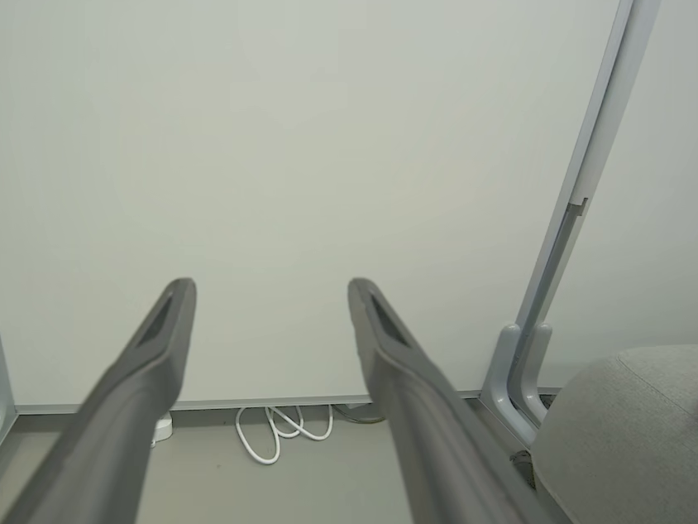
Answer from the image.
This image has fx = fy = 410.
<question>Tell me whether the spot at (229, 30) is closer to the camera than the spot at (526, 125).</question>
<answer>yes</answer>
<question>What's the spatial distance between the spot at (543, 143) and the spot at (178, 97)?</question>
<answer>~59.0 centimetres</answer>
<question>What depth does the camera see the spot at (111, 86) at?</question>
<answer>~48.9 centimetres</answer>
<question>Guess how far the spot at (178, 97) is from the lens.</question>
<answer>~52.1 centimetres</answer>
